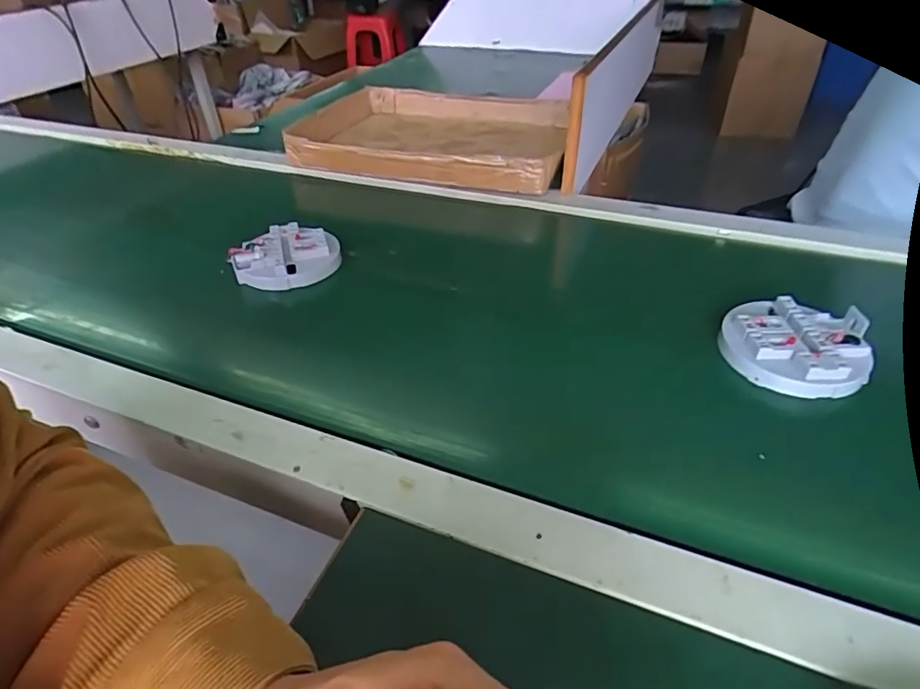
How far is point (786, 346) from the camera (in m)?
0.415
